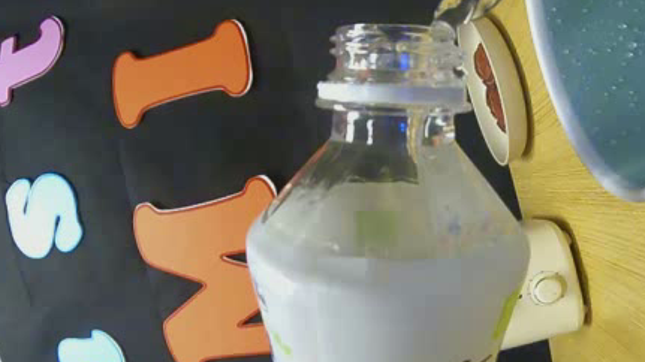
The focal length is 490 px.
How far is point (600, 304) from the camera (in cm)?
42.5
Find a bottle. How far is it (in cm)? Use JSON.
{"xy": [388, 237], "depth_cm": 8.6}
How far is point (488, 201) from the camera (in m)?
0.098
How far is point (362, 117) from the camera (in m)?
0.095
